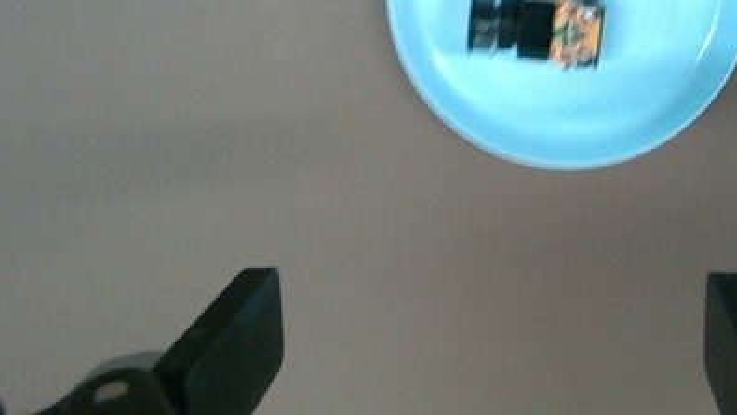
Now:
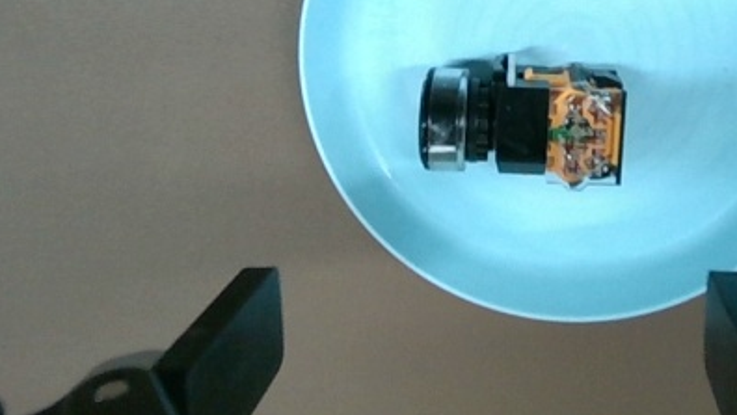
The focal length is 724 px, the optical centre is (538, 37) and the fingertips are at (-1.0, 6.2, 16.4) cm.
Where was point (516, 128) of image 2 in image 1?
[531, 27]
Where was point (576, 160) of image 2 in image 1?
[569, 51]
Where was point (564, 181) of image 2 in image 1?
[561, 64]
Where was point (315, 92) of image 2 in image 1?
out of view
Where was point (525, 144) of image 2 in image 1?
[537, 38]
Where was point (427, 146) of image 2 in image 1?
[473, 36]
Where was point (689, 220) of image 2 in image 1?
[641, 101]
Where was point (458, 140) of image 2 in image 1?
[494, 33]
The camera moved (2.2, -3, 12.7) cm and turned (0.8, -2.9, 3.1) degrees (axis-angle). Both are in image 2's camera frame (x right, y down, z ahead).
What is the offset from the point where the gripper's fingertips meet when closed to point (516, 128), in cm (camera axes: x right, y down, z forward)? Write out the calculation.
In image 1: (531, 27)
Lens distortion: small
Corrected for the turn = (531, 27) rotated by (-0.8, 2.9, -3.1) degrees = (567, 37)
Disparity in y = 37 - 128 = -91 px
Pixels from centre = 37 - 37 = 0 px
Depth = (focal length · move down - pixels from centre · move ahead) / disparity = (724 · (-3) - 0 · 12.7) / (-91) = (-2172 - 0) / (-91) = -2172 / (-91) = 23.9 cm
Right of the camera = (x - centre x) · depth / focal length = (516 - 538) · 23.9 / 724 = -0.7 cm
Down from the camera = (y - centre y) · depth / focal length = (128 - 37) · 23.9 / 724 = 3.0 cm
From the fingertips = (right, down, depth) - fingertips = (-0.7, 3.0, 23.9) - (-1.0, 6.2, 16.4) = (0.3, -3.2, 7.5) cm
Would the fingertips close on that exact spot? no
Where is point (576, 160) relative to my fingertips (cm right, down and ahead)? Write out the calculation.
In image 1: (569, 51)
Lens distortion: small
Corrected for the turn = (569, 51) rotated by (-0.8, 2.9, -3.1) degrees = (607, 58)
Disparity in y = 58 - 160 = -102 px
Pixels from centre = 58 - 37 = 21 px
Depth = (focal length · move down - pixels from centre · move ahead) / disparity = (724 · (-3) - 21 · 12.7) / (-102) = (-2172 - 266.7) / (-102) = -2438.7 / (-102) = 23.9 cm
Right of the camera = (x - centre x) · depth / focal length = (576 - 538) · 23.9 / 724 = 1.3 cm
Down from the camera = (y - centre y) · depth / focal length = (160 - 37) · 23.9 / 724 = 4.1 cm
From the fingertips = (right, down, depth) - fingertips = (1.3, 4.1, 23.9) - (-1.0, 6.2, 16.4) = (2.3, -2.1, 7.5) cm
Would the fingertips close on that exact spot? no
